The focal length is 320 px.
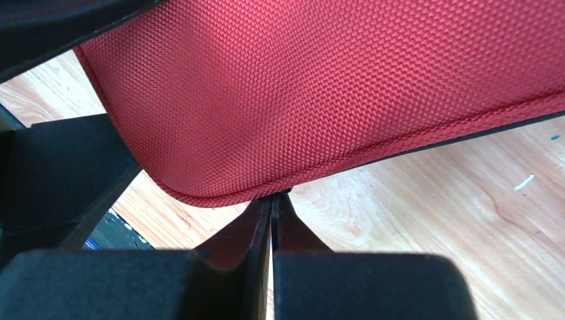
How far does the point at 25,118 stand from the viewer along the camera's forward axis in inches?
12.41

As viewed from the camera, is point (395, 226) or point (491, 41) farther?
point (395, 226)

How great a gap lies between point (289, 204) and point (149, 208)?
0.220m

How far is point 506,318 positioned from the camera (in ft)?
0.696

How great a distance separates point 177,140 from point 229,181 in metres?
0.027

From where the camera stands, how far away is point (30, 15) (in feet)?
0.245

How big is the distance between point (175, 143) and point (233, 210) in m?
0.143

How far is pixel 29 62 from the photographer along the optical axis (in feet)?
0.255

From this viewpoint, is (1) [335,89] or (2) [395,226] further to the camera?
(2) [395,226]

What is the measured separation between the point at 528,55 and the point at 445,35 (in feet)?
0.068

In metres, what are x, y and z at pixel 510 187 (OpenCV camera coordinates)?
(0.132, 0.016, 0.182)

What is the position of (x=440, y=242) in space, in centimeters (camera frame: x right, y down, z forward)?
(10.4, 5.4, 20.9)

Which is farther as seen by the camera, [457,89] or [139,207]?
[139,207]

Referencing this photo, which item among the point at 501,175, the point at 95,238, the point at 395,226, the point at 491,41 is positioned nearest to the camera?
the point at 491,41

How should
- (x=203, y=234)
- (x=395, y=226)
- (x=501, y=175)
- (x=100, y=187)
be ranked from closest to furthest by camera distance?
(x=100, y=187) → (x=501, y=175) → (x=395, y=226) → (x=203, y=234)

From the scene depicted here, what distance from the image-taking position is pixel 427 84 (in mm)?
87

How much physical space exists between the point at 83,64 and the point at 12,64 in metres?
0.063

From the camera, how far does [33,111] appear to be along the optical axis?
0.307 meters

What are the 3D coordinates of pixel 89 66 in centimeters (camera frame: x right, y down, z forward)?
(-8.0, -3.9, 13.1)

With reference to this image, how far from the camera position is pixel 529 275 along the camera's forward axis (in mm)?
197

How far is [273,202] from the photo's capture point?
120mm

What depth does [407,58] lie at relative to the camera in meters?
0.087

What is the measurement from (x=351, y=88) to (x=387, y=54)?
1.4cm
